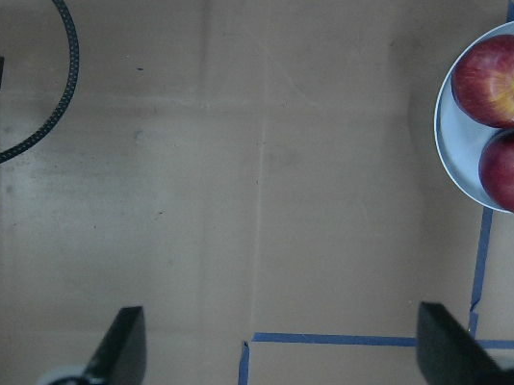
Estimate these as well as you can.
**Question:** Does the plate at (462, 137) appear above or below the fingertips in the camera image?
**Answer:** above

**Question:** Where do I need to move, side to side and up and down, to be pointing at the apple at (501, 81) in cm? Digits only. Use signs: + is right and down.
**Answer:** [19.3, -9.6]

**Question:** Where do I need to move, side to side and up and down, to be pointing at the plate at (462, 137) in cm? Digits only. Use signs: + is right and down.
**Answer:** [19.4, -4.7]

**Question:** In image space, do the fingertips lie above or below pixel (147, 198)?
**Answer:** below

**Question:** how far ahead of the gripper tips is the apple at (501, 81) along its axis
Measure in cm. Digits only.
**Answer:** 21.3

